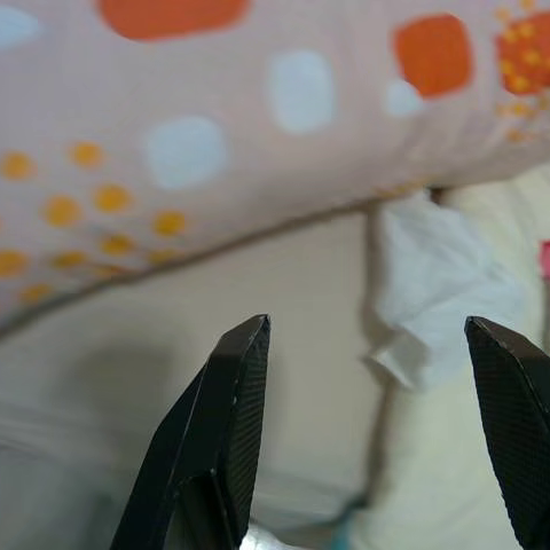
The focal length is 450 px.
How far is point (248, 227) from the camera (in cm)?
26.1
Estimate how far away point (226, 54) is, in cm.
22.8
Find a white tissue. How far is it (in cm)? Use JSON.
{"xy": [441, 277], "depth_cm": 30.9}
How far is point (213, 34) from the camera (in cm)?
22.8
